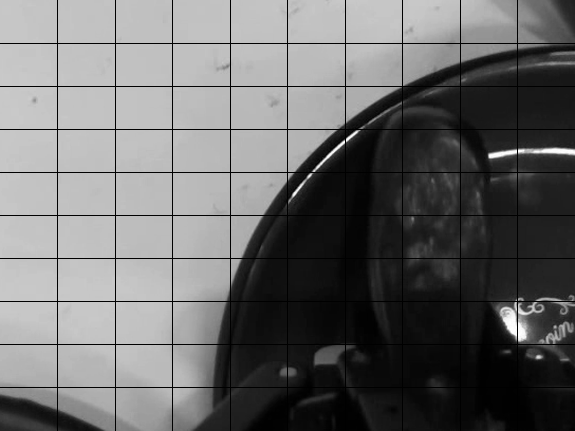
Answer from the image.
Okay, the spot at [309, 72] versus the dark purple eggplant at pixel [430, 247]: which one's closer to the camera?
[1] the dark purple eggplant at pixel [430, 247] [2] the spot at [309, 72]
[1]
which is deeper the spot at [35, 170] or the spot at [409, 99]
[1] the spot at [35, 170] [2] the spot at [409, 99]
[1]
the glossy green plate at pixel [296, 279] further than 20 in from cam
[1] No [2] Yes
[1]
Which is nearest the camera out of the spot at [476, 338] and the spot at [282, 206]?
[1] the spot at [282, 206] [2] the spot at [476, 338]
[2]
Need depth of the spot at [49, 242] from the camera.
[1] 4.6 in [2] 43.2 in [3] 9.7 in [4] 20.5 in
[3]
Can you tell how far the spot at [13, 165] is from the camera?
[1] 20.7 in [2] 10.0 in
[2]
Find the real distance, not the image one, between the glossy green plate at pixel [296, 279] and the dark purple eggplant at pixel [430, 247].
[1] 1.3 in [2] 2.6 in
[2]
